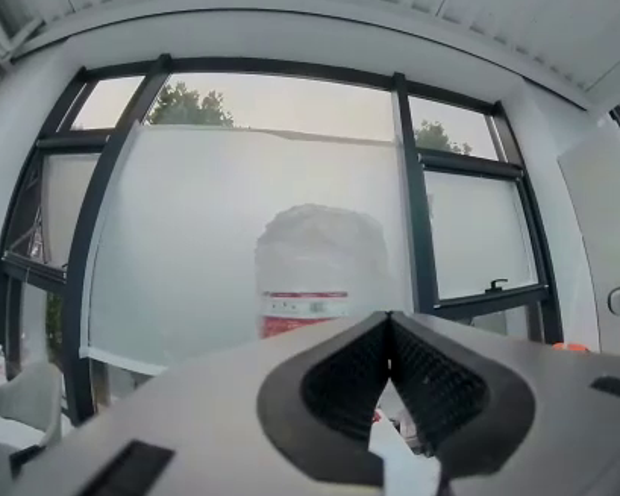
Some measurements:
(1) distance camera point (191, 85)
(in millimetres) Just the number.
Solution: 1294
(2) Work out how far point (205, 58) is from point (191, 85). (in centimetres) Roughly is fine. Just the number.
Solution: 23
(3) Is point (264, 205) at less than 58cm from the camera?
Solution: no
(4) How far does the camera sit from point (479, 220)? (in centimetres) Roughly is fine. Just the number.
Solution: 104
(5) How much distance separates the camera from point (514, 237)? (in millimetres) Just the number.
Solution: 1021
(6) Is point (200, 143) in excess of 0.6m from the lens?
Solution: yes
